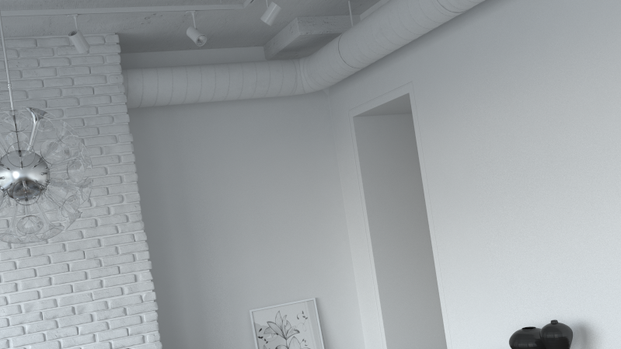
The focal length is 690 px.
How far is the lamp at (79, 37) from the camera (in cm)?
448.0
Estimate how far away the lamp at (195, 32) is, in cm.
474.9
